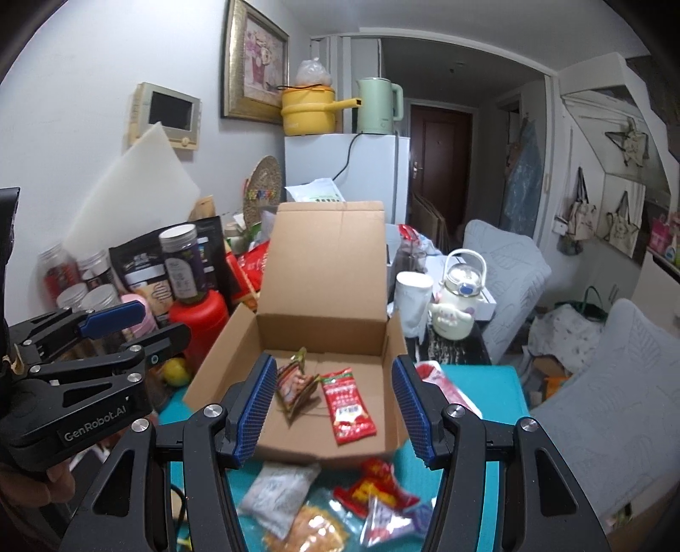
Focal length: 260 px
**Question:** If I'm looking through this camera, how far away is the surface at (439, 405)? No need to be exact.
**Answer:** 0.08 metres

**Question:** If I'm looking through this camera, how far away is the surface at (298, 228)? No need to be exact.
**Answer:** 0.51 metres

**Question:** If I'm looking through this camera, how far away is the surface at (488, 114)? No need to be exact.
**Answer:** 2.38 metres

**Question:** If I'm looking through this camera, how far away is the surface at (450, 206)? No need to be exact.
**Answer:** 3.47 metres

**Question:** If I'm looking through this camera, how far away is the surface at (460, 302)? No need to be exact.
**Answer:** 0.48 metres

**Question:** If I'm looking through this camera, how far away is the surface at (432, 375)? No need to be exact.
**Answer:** 0.42 metres

